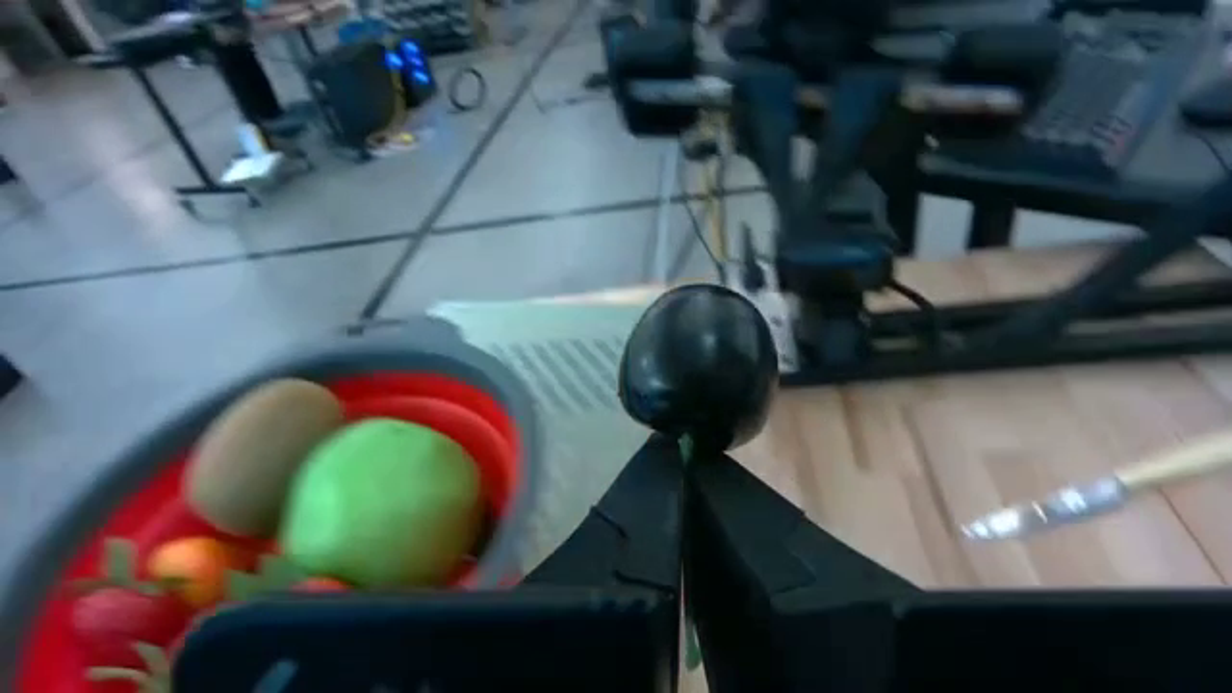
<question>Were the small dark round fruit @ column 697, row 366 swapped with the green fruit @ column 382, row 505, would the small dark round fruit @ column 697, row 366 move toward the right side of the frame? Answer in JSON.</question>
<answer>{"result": "no"}</answer>
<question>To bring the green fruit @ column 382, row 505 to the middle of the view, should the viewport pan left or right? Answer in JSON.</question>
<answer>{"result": "left"}</answer>
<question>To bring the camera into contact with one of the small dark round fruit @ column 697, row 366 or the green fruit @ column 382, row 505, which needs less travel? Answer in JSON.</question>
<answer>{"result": "the small dark round fruit"}</answer>
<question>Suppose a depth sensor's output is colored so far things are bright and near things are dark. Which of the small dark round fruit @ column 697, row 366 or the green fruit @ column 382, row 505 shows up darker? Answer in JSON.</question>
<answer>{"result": "the small dark round fruit"}</answer>
